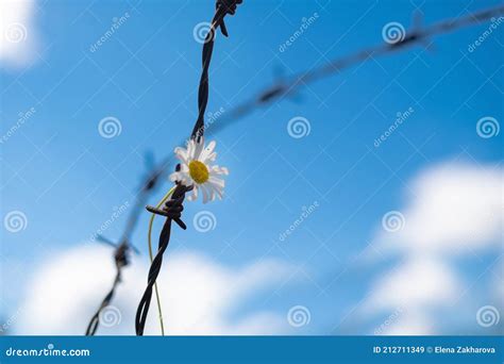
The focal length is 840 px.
1. Does the width of the white daisy exceed 1.3 centimetres? Yes or no?
yes
2. Test: the wire knot at pixel column 173, row 207 width greater than 3 centimetres? Yes or no?
no
3. I'd like the distance from the camera to the wire knot at pixel column 173, row 207. I need it in cm. Round it. Leave out the unit.
33
